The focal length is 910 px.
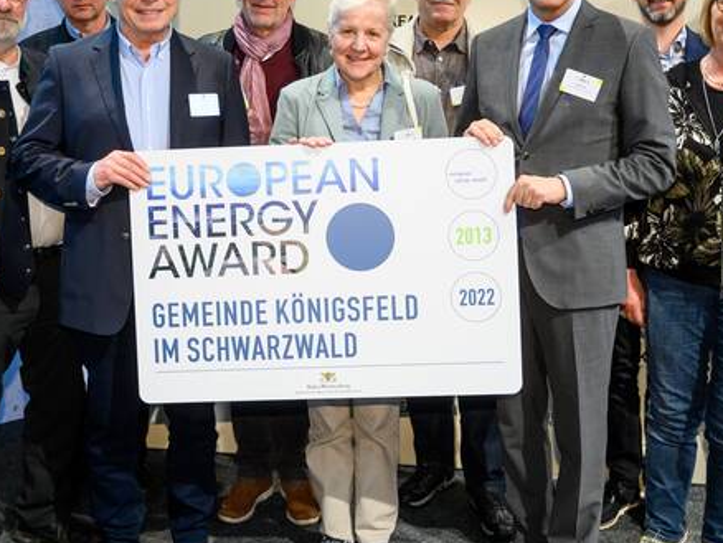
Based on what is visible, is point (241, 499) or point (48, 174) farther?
point (241, 499)

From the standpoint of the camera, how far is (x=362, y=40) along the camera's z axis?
2.47 meters

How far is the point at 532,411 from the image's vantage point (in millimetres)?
2669

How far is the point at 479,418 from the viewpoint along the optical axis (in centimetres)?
331

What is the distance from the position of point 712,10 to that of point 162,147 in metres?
1.58

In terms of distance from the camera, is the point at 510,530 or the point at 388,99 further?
the point at 510,530

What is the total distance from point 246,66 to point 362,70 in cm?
88

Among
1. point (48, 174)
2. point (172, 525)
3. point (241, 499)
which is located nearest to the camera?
point (48, 174)

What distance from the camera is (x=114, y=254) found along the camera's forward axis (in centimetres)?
248

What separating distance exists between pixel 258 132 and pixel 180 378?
3.52 feet

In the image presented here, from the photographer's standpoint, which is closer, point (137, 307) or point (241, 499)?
point (137, 307)

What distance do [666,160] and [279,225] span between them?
1.03m

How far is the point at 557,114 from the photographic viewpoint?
2.40 metres

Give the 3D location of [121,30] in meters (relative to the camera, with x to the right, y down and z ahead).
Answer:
(-0.68, -0.68, 2.50)

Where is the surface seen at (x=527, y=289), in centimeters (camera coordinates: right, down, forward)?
(45, 5, 255)

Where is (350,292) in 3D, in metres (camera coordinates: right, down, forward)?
(-0.03, 0.06, 2.50)

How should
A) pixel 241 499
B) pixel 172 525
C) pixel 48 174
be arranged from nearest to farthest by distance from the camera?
1. pixel 48 174
2. pixel 172 525
3. pixel 241 499

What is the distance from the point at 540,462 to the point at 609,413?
83 centimetres

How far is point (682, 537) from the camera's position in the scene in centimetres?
302

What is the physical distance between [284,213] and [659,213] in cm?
109

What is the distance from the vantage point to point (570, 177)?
2.34 m

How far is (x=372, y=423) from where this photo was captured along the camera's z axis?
2.78 meters

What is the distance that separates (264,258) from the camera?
2.49 meters
